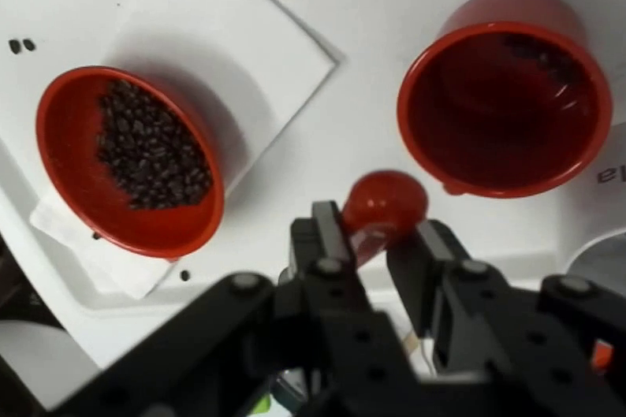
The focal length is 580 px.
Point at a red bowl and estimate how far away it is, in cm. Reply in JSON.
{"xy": [72, 147], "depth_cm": 46.2}
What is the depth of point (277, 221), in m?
0.466
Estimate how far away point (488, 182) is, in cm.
28.0
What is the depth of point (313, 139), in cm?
41.3
